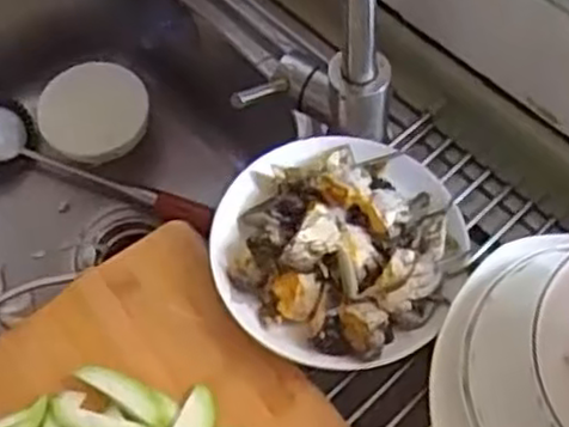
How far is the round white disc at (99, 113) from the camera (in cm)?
88.8
